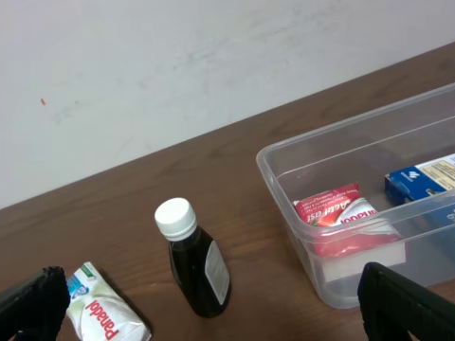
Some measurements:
Turn the image a quarter turn anticlockwise: which of the white packet at column 103, row 317 or the white cap at column 175, row 214 is then nearer the right-hand edge?
The white packet
Approaching the white packet at column 103, row 317 to sweep it over to the white cap at column 175, row 214: come at it from the right or left, in camera terms?
Left
Poking the white packet at column 103, row 317 so it moves away from the image's vertical centre line: right or left side?
Right
